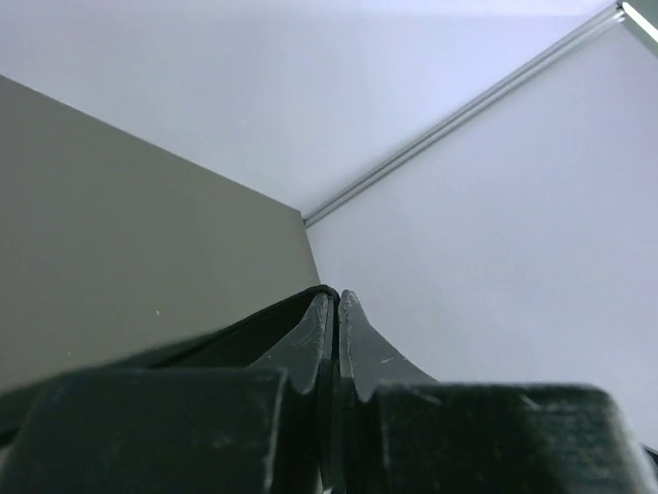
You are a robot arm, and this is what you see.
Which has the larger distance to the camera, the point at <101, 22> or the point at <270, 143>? the point at <270, 143>
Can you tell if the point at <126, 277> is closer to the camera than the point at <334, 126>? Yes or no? yes
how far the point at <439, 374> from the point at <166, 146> ~82.5 cm
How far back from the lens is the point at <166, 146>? ~89.9 cm
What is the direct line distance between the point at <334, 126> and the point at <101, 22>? ~51.7 cm
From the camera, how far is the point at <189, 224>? ~84.5 cm
